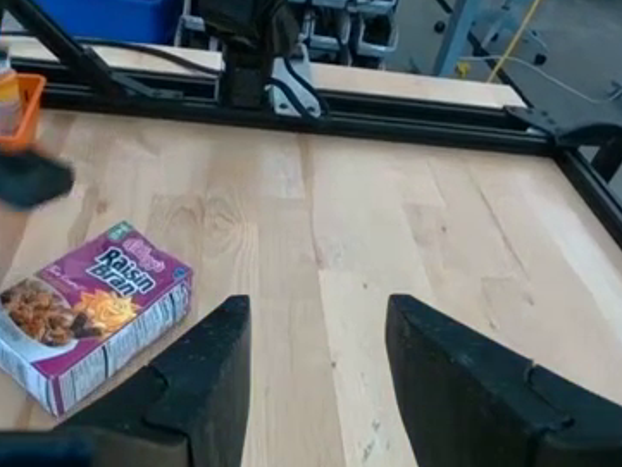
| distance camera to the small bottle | 47.8 centimeters |
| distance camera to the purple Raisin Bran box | 32.6 centimeters |
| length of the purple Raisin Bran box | 12.0 centimeters |
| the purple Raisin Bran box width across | 8.0 centimeters |
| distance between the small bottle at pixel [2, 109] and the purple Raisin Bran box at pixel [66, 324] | 24.4 centimeters |
